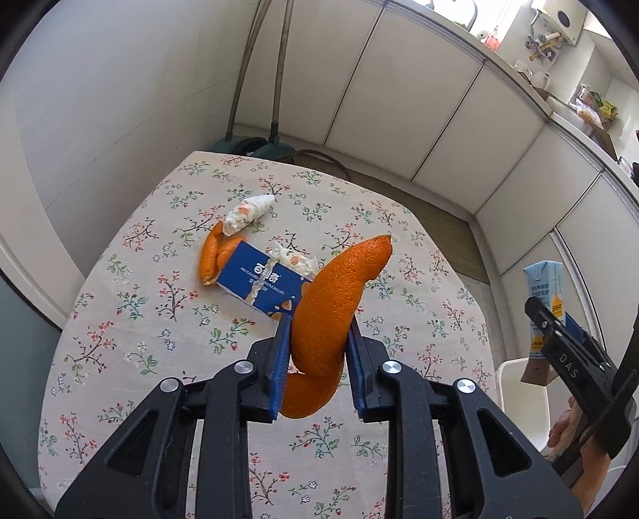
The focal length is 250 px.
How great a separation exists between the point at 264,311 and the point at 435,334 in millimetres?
242

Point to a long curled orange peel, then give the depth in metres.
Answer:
(331,303), 0.105 metres

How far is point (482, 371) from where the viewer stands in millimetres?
301

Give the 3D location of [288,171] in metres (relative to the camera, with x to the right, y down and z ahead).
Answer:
(-0.052, -0.153, 0.401)

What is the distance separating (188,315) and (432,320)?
12.80 inches

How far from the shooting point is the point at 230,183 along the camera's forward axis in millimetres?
356

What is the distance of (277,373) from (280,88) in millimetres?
737

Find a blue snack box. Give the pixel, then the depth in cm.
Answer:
(264, 281), 25.4 cm

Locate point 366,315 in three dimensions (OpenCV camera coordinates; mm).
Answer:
(60, 69, 303)

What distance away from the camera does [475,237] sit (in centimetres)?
106.2

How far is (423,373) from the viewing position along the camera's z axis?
0.904 feet

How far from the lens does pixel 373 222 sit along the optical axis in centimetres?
40.3

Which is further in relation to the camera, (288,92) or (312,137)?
(312,137)

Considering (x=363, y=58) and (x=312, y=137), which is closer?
(x=363, y=58)

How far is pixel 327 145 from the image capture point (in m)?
0.908

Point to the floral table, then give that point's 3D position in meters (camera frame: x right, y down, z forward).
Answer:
(160, 319), at (-0.167, 0.062, 0.215)

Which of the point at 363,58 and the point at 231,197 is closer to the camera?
the point at 231,197

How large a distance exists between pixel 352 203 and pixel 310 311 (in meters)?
0.329

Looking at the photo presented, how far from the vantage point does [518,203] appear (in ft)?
2.486

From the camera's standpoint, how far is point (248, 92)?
29.13 inches

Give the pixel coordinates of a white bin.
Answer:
(523, 399)
